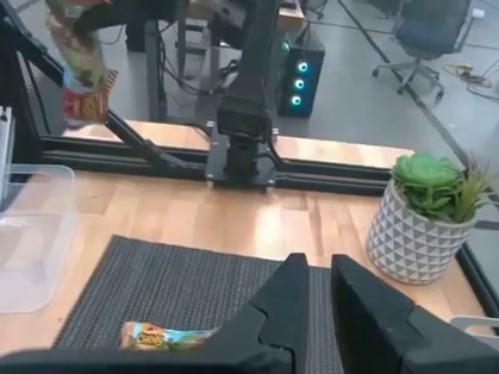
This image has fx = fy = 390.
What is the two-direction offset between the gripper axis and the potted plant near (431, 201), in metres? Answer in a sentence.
To center the potted plant near (431, 201) on the tool axis, the gripper moves 0.193 metres right and 0.110 metres down.
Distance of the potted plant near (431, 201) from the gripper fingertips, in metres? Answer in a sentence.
The straight-line distance between the gripper tips and the potted plant near (431, 201) is 0.447 metres.
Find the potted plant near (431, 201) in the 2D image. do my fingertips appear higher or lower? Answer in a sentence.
In the 2D image, the fingertips appear lower than the potted plant near (431, 201).
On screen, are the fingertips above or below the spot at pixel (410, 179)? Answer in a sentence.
In the photo, the fingertips are below the spot at pixel (410, 179).
